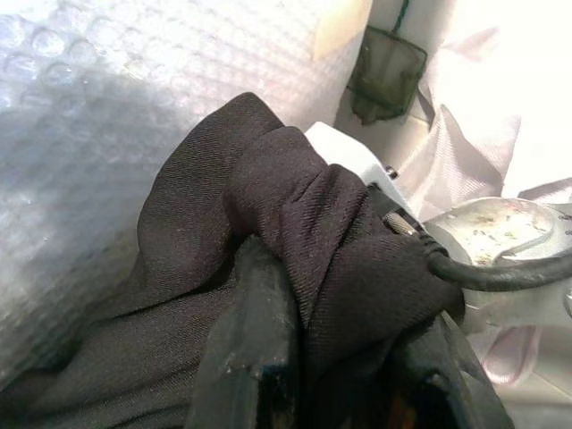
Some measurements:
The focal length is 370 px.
How far does the spot at (x=458, y=92) sit from the spot at (x=63, y=201) (centimetres)? Answer in a sentence.
Answer:
The actual distance between the spot at (x=63, y=201) and the spot at (x=458, y=92) is close to 33.6 cm.
What distance is there between the spot at (x=535, y=151) and the spot at (x=470, y=40) (centimetres)? Answer in a sentence.
Answer:
Going straight from the spot at (x=535, y=151) to the spot at (x=470, y=40) covers 12.1 cm.
the spot at (x=367, y=214) further than 5 cm from cam
Answer:
yes
How far away does the spot at (x=312, y=249) sit from the point where this was shot (centimetres)? Answer in a sentence.
Answer:
The camera is separated from the spot at (x=312, y=249) by 6.8 cm.
The spot at (x=535, y=151) — depth (centimetres)? Answer in a sentence.
Answer:
Along the camera's viewing axis, the spot at (x=535, y=151) is 28.4 cm out.
Is it the case that the spot at (x=470, y=40) lies farther from the camera than the spot at (x=49, y=48)?
Answer:
yes
Which of these two is further from the camera: the spot at (x=63, y=201), the spot at (x=458, y=92)? Answer in a sentence.
Answer:
Of the spot at (x=63, y=201) and the spot at (x=458, y=92), the more distant from the viewpoint is the spot at (x=458, y=92).
